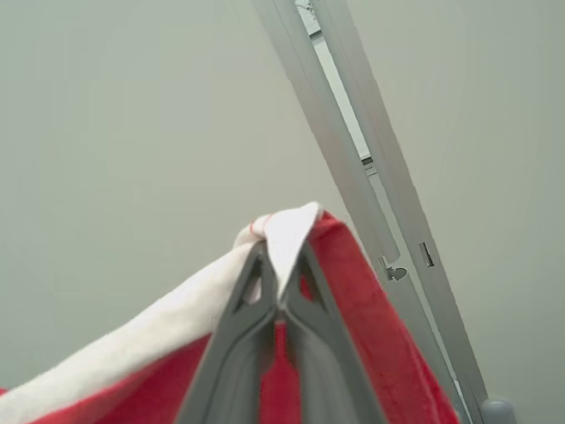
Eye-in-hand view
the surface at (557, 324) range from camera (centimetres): 50.9
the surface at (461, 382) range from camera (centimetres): 57.4
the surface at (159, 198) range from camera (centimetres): 55.7
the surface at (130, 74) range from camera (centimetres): 49.7
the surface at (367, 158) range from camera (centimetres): 48.2
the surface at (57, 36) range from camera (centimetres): 49.4
